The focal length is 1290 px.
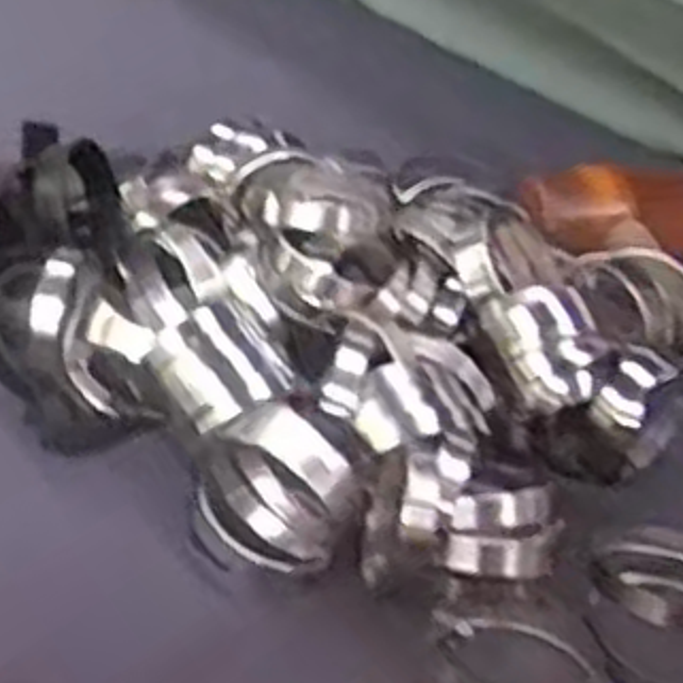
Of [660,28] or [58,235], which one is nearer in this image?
[58,235]

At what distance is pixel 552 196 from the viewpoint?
774 mm

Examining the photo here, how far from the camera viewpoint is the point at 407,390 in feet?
1.914

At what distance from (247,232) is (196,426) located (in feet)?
0.389

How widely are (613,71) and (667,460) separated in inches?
15.91

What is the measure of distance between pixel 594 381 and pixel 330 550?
156mm

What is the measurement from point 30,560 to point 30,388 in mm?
82

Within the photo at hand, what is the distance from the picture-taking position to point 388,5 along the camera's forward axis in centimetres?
110.3

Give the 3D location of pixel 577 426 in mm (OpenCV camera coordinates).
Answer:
(111, 40, 631)

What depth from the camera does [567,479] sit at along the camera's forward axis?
2.092ft

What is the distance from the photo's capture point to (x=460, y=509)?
0.552m

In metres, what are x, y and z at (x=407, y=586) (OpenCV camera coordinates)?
(0.027, 0.104, 0.557)

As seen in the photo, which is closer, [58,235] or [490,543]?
[490,543]

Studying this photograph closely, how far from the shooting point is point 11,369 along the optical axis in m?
0.610

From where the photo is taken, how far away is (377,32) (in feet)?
3.365

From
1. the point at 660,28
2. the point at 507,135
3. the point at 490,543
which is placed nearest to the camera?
the point at 490,543

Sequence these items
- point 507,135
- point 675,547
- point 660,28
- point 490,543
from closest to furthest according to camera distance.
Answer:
point 490,543 → point 675,547 → point 660,28 → point 507,135

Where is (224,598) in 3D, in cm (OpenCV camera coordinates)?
(-5.3, 11.5, 58.0)

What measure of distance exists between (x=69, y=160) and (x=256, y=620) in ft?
0.866

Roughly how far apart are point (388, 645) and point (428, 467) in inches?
3.16

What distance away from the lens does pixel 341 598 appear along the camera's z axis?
56.8 cm

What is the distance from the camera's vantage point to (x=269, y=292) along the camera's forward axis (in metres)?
0.629
